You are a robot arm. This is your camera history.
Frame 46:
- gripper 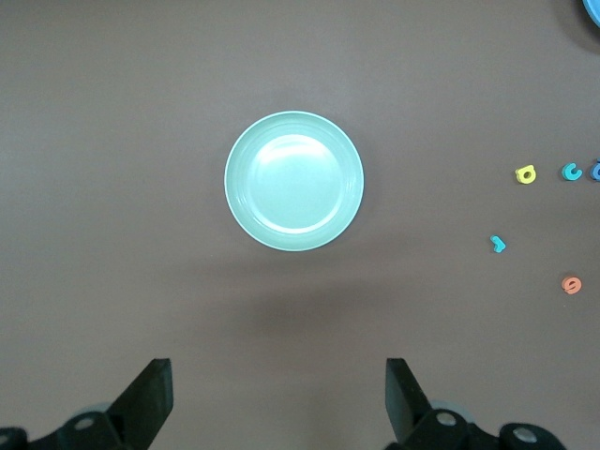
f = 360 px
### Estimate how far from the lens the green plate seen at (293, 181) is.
~53.3 centimetres

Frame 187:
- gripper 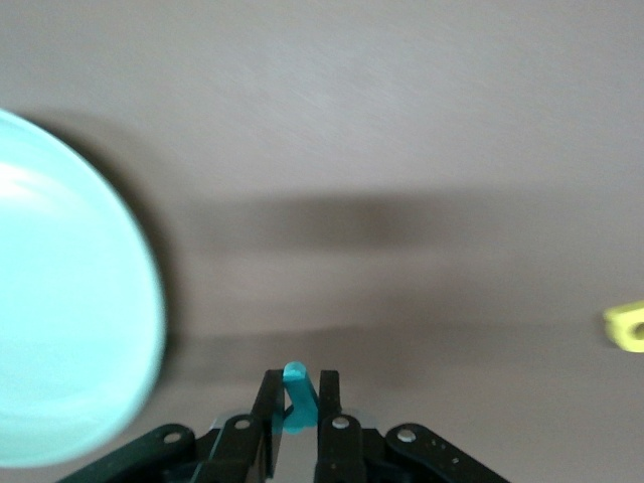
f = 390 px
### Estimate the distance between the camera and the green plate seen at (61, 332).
~22.2 centimetres

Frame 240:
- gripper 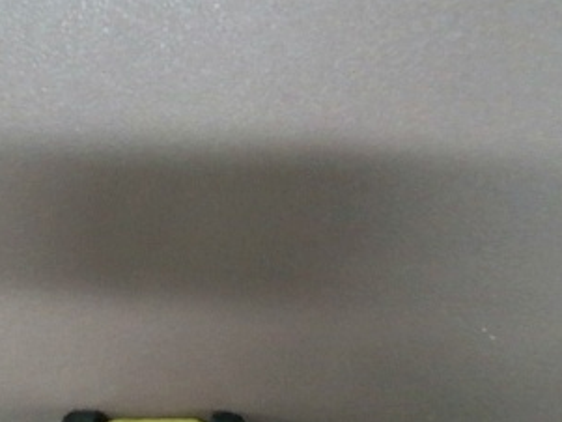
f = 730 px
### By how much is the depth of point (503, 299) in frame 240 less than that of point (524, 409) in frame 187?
6.1 centimetres

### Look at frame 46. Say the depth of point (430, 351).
~57.9 centimetres

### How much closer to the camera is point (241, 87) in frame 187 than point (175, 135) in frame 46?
33.5 centimetres

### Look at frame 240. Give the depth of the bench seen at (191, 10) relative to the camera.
~14.1 centimetres

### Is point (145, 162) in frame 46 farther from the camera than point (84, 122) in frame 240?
yes

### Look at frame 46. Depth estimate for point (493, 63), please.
~51.2 centimetres

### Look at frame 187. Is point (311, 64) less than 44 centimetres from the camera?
yes

